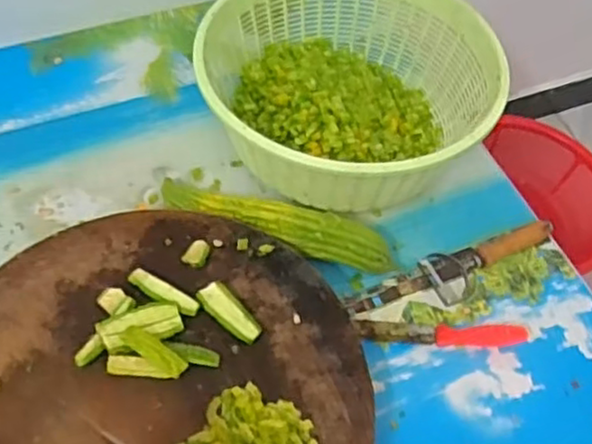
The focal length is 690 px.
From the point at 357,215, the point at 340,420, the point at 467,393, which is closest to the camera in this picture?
the point at 340,420

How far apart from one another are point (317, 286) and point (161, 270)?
134 millimetres

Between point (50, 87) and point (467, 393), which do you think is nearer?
point (467, 393)

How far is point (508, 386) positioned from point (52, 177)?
0.477m

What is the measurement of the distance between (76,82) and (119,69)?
0.161ft

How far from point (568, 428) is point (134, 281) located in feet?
1.286

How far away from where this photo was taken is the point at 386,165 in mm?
567

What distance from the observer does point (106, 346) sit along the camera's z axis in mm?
540

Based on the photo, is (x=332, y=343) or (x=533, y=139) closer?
(x=332, y=343)

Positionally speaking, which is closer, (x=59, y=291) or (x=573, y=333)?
(x=59, y=291)

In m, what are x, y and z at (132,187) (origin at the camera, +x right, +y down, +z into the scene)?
(-0.163, -0.035, 0.695)

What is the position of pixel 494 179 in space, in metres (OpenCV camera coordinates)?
(0.209, -0.045, 0.727)

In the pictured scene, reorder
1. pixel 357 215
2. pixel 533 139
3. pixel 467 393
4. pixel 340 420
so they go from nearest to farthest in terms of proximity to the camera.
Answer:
pixel 340 420
pixel 467 393
pixel 357 215
pixel 533 139

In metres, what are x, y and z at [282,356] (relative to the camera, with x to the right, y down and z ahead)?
(-0.011, 0.109, 0.560)

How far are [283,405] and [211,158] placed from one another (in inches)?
11.37

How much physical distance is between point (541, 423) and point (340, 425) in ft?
0.616

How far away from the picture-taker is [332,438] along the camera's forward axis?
528 mm

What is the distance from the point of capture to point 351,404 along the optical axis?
0.543 meters

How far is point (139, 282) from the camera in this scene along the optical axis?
574 millimetres

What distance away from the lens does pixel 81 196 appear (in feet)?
2.243

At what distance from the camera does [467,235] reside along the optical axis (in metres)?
0.702

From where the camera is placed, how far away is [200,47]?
0.644m

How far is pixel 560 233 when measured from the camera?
128.4 cm
